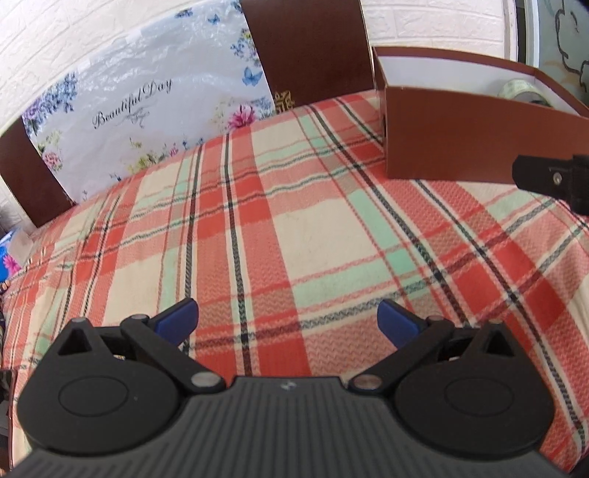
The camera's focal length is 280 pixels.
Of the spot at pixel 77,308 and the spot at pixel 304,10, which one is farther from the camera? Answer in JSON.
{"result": "spot at pixel 304,10"}
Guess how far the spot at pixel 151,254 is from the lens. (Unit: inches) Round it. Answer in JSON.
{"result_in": 11}
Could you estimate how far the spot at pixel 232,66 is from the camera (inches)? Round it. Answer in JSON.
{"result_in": 15}
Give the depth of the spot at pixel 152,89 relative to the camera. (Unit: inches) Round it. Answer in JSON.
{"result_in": 14}
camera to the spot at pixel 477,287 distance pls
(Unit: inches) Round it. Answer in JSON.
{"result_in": 6}
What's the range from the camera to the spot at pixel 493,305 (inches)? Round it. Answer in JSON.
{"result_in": 6}
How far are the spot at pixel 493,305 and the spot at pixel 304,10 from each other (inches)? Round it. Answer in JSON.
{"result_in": 19}
